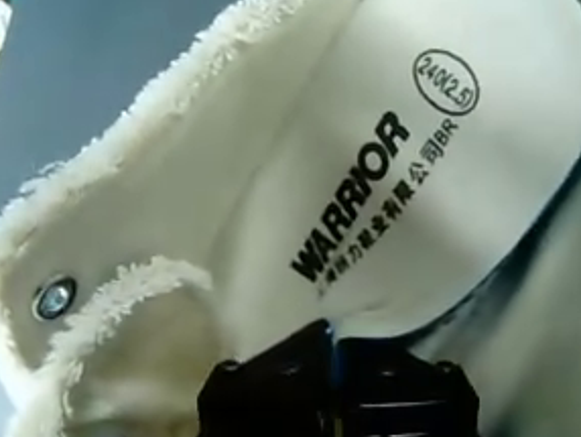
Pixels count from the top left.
please estimate depth for the insole at 456,147
Tell me briefly.
Looks like 3.2 inches.
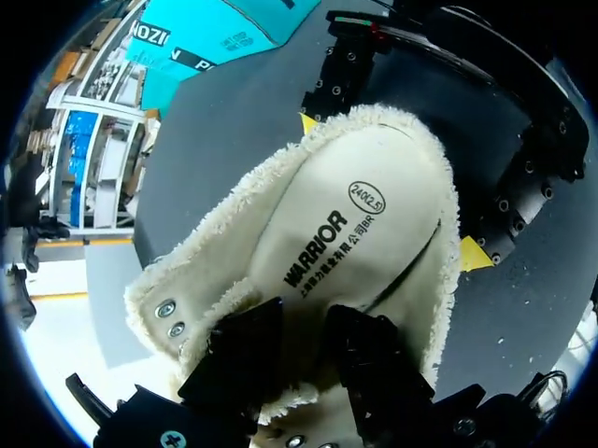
please estimate depth for pixel 138,169
Tell me briefly.
Looks like 50.7 inches.
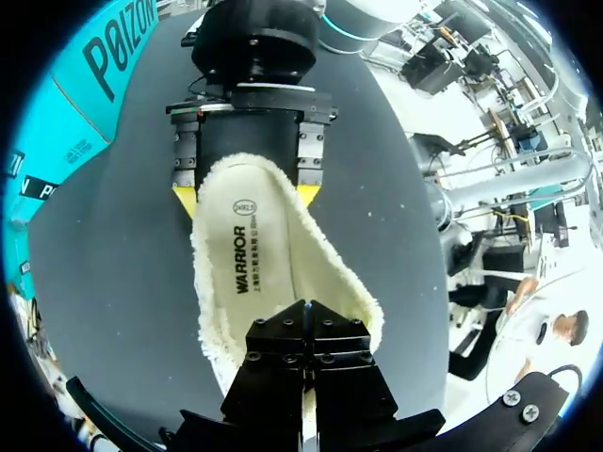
please estimate depth for the insole at 263,245
Tell me briefly.
Looks like 5.9 inches.
